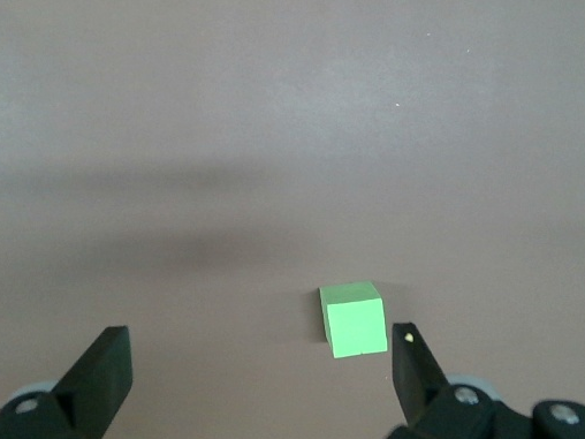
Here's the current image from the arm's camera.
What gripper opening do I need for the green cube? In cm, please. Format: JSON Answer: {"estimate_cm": 6.5}
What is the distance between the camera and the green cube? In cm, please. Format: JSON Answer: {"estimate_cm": 47.2}
